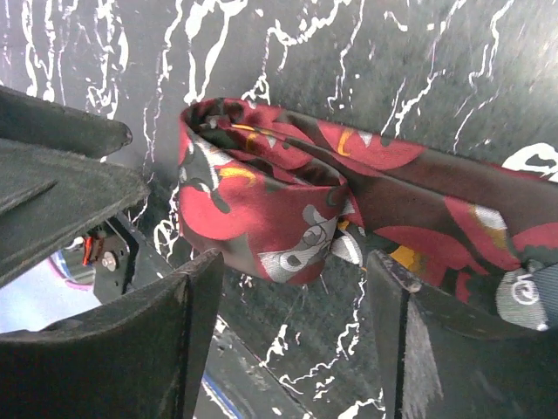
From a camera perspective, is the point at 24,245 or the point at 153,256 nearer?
the point at 24,245

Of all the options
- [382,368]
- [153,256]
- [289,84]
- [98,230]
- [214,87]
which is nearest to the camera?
[382,368]

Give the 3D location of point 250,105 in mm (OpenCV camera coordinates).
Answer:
(-15, -58, 212)

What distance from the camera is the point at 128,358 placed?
0.221 ft

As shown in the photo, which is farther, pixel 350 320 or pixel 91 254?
pixel 91 254

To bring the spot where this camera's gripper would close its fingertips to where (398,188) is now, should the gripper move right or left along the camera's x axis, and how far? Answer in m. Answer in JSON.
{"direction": "right", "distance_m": 0.049}

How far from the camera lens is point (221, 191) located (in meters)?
0.176

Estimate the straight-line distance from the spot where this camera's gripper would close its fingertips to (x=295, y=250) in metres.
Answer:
0.026

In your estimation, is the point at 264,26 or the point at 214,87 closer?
the point at 264,26

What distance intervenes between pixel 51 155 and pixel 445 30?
168 millimetres

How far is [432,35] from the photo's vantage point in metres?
0.159

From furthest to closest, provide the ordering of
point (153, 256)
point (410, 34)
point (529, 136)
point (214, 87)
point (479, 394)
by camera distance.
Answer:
point (153, 256) → point (214, 87) → point (410, 34) → point (529, 136) → point (479, 394)

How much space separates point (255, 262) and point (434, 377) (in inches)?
4.98

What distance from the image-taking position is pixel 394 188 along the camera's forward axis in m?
0.169

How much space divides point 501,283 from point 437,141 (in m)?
0.068

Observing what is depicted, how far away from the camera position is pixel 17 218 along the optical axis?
15.5cm

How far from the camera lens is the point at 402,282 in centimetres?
10.2

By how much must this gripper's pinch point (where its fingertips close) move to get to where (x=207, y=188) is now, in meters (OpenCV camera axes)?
(-0.039, -0.029, 0.033)

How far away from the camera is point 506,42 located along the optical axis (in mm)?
141

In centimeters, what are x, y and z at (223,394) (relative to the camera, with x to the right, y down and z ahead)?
(-4.6, 15.4, 31.7)

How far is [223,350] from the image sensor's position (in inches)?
12.01

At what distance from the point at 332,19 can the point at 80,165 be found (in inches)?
5.32

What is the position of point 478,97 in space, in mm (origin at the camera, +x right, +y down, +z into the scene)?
(84, -47, 152)

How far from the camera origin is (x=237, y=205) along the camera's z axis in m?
0.174

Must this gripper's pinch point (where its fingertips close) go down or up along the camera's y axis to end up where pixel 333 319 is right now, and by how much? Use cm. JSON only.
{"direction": "down", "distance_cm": 4.7}

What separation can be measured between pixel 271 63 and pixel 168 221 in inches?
6.27

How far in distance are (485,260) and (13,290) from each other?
2.332 feet
